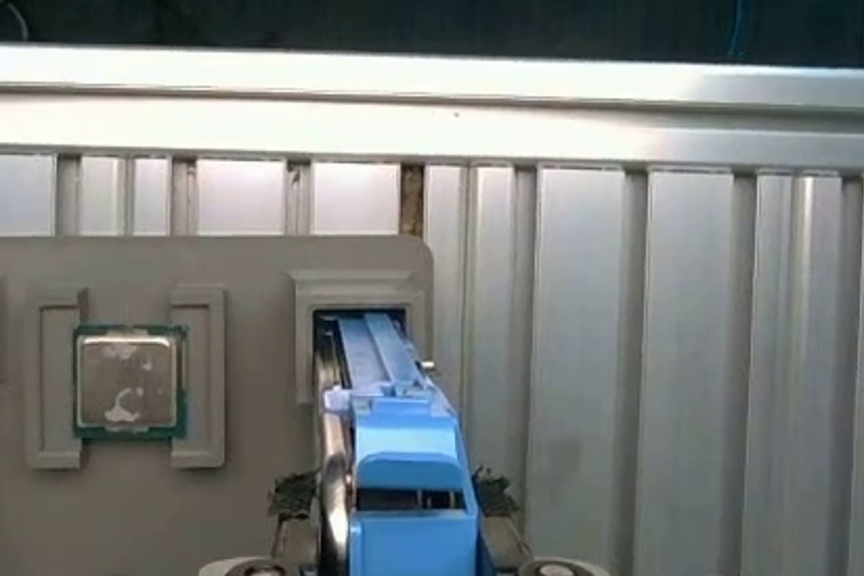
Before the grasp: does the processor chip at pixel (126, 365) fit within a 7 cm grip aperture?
Yes
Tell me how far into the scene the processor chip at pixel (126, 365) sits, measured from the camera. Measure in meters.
About 0.267 m
